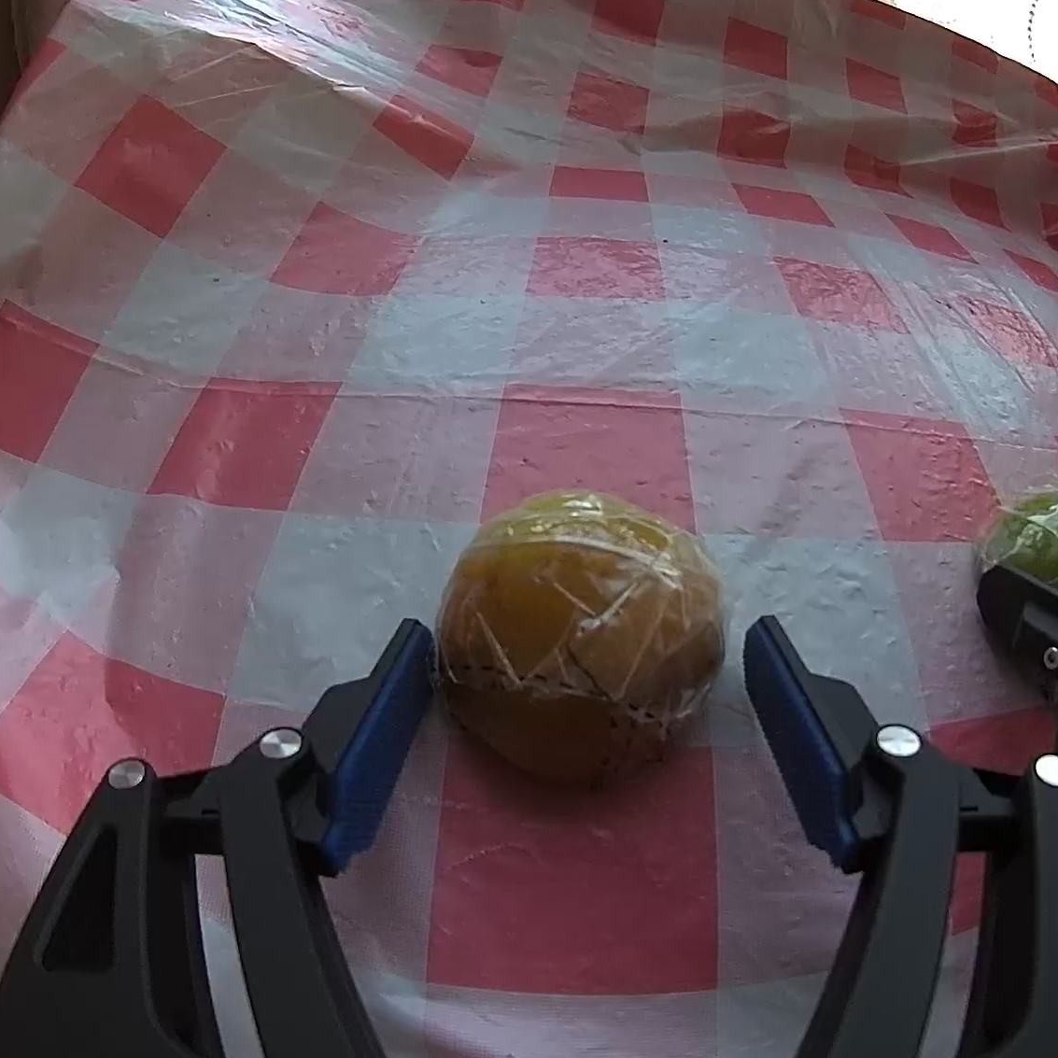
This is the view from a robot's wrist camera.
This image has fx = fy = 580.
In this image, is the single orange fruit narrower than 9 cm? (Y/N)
Y

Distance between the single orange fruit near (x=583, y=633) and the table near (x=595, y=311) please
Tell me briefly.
Roughly 14.9 cm.

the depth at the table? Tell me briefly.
About 21.4 cm from the camera.

